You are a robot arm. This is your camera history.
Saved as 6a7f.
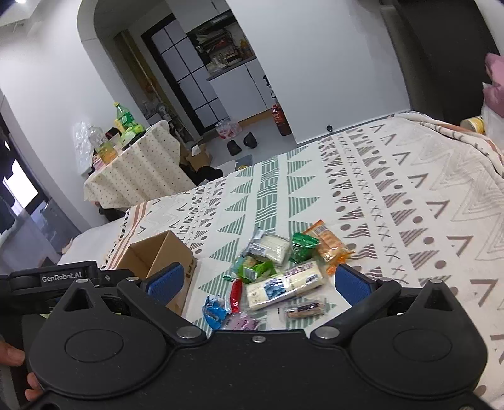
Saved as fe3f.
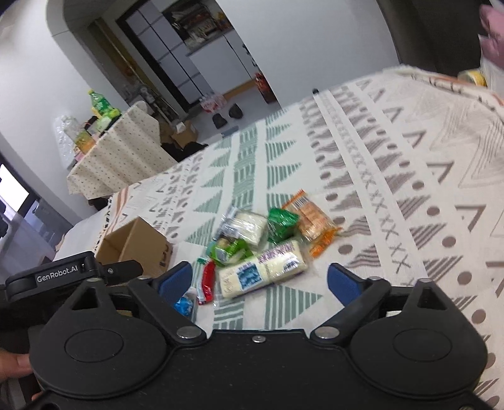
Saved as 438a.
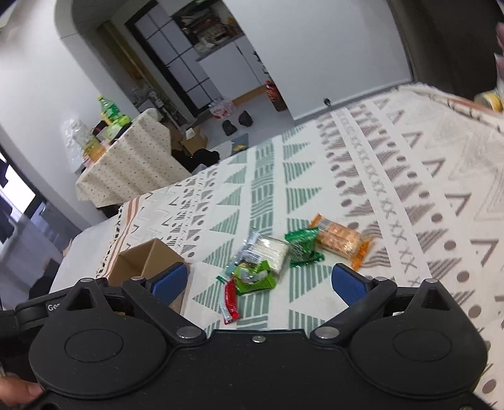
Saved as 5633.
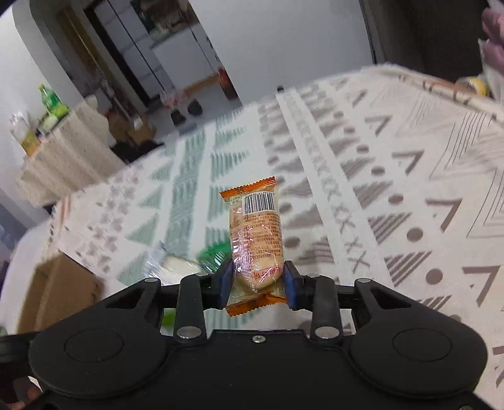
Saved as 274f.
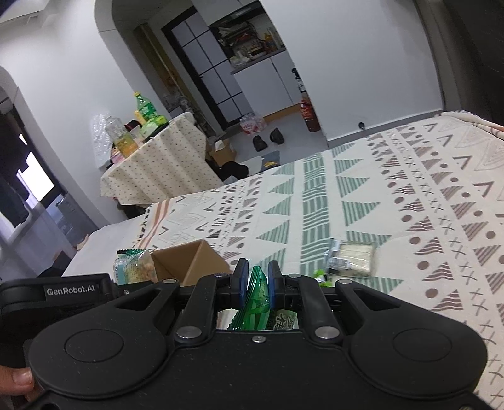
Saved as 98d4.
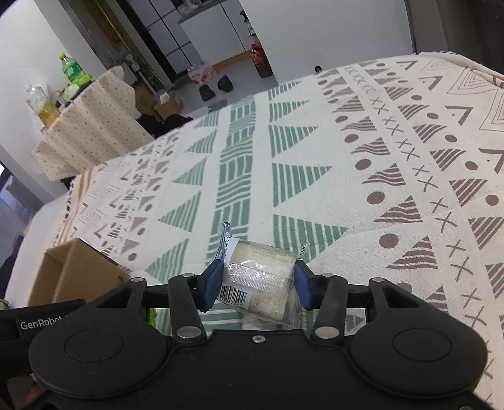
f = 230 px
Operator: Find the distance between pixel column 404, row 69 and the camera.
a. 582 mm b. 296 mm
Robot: b
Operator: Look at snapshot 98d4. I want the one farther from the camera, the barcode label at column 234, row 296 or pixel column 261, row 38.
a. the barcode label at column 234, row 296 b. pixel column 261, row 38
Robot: b
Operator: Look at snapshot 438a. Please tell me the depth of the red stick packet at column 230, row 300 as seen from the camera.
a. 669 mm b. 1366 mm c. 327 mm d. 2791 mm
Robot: c
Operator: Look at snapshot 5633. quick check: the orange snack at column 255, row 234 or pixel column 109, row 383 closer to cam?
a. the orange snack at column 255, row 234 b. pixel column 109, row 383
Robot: b
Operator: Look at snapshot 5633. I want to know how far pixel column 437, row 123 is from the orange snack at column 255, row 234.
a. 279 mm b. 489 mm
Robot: a
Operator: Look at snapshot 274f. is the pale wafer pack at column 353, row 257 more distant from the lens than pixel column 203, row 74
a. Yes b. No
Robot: b
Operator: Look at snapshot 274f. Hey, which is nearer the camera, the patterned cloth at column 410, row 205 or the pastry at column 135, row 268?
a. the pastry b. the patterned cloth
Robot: a
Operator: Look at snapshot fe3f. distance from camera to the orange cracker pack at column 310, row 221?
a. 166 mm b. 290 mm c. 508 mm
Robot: b
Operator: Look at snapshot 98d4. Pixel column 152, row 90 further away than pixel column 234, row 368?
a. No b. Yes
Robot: b
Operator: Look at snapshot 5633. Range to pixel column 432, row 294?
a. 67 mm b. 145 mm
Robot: b
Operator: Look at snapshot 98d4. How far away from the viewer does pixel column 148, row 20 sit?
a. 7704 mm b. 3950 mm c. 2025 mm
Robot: c
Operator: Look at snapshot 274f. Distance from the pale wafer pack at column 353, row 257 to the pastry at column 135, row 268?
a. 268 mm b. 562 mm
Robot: a
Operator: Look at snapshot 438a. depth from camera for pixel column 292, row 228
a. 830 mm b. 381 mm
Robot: b
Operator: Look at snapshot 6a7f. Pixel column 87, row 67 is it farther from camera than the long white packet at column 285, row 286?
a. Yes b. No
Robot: a
